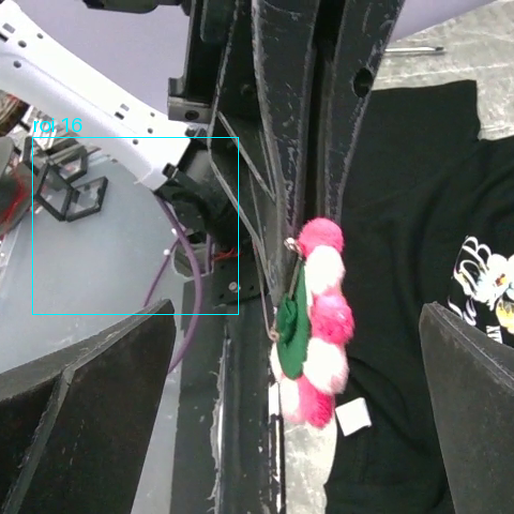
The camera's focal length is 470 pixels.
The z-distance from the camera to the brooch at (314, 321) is 5 inches.
